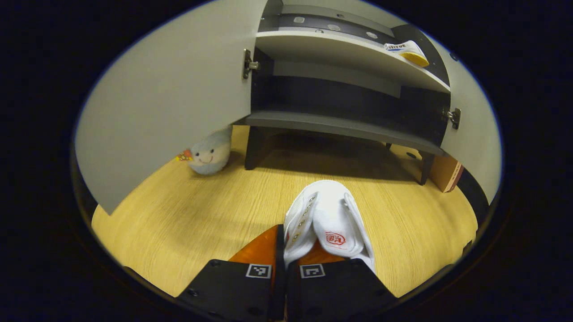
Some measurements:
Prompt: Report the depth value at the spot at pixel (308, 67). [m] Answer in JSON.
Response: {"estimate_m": 0.36}

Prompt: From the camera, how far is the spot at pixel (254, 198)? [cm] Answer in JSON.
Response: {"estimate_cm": 23}

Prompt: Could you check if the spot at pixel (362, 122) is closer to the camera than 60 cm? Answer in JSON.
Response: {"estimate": true}

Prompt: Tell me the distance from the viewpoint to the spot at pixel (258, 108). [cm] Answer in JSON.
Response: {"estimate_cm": 30}

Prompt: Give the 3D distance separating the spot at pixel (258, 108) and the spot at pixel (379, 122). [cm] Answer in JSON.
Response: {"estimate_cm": 29}

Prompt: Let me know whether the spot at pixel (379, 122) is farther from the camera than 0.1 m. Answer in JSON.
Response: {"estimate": true}

